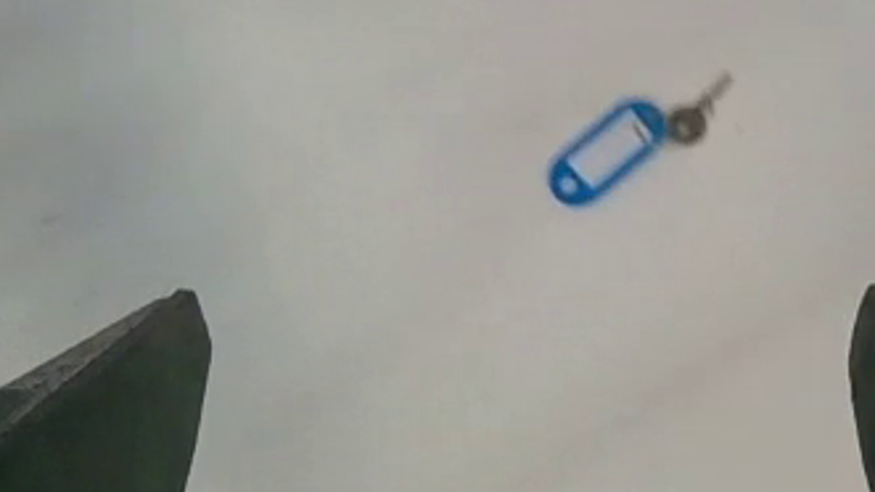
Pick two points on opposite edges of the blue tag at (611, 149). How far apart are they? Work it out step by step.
Real span: about 4.9 cm
Edge pixels: (555, 196), (658, 110)
Span in the image = sqrt((658 - 555)^2 + (196 - 110)^2) = 134 px
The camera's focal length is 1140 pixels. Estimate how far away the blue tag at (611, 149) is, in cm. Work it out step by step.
Depth = focal length * real span / span in the image = 1140 * 4.9 / 134 = 41.7 cm
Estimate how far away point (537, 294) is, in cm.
39.8
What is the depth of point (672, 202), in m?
0.402
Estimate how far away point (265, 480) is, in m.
0.392
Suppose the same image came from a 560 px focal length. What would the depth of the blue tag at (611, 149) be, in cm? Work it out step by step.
Depth = focal length * real span / span in the image = 560 * 4.9 / 134 = 20.5 cm
